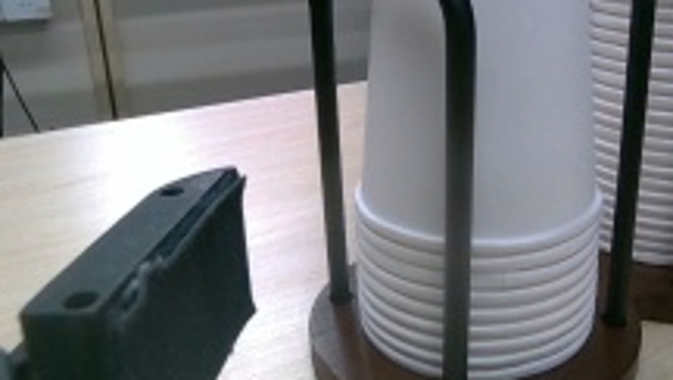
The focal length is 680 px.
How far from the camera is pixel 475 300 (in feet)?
0.584

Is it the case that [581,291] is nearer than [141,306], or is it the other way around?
[141,306]

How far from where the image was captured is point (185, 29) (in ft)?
5.263

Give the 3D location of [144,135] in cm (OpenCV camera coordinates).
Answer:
(-12.0, -3.6, 45.7)

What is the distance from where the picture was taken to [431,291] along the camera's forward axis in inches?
7.19

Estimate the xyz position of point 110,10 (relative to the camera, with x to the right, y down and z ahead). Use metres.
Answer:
(-0.478, -0.388, 1.528)

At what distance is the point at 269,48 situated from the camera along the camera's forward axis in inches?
66.80

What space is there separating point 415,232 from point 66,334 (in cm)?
12.0

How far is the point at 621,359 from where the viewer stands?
191 millimetres

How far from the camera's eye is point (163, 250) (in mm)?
81

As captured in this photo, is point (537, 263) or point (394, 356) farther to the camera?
point (394, 356)

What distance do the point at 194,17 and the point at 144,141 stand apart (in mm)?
1230

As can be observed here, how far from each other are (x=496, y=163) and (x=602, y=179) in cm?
9.4

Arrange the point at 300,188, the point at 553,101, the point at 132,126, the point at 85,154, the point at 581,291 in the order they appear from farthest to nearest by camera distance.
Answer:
the point at 132,126
the point at 85,154
the point at 300,188
the point at 581,291
the point at 553,101

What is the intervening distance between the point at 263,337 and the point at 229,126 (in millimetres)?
252

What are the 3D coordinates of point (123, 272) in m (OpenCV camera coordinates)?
(-0.022, 0.009, 0.076)

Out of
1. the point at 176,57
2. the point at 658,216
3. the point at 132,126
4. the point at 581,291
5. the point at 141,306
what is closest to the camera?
the point at 141,306

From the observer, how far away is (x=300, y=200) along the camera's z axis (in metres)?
0.348

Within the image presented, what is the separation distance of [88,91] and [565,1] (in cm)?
152.7

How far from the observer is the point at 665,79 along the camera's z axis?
0.700 ft

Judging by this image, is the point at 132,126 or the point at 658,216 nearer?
the point at 658,216

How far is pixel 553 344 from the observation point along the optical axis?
0.614 feet

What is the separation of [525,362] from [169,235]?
0.434 feet
